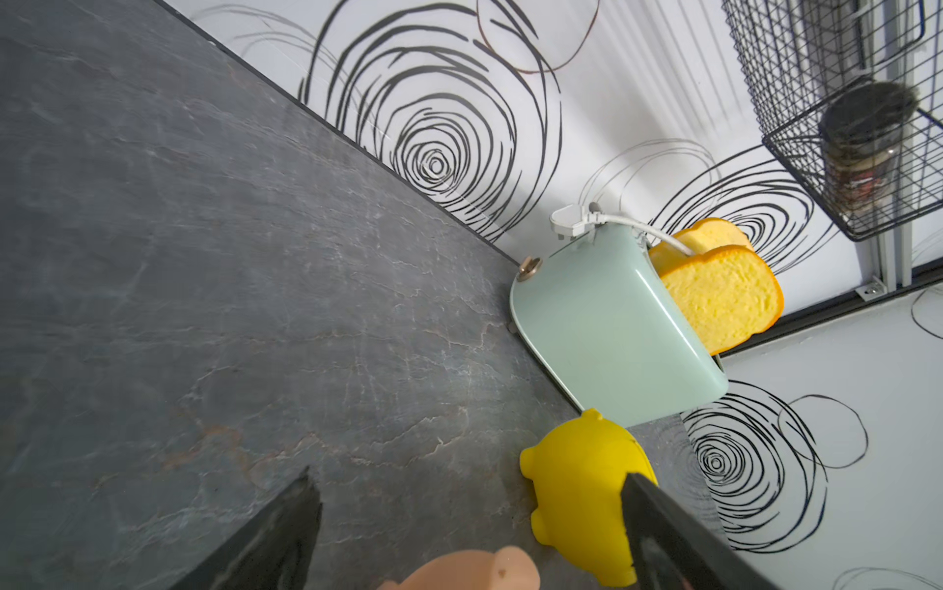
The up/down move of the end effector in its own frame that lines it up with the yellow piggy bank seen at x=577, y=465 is 15.0 centimeters down.
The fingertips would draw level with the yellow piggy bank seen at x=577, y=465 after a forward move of 12.2 centimeters.
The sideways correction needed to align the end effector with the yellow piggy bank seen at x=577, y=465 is 9.0 centimeters right.
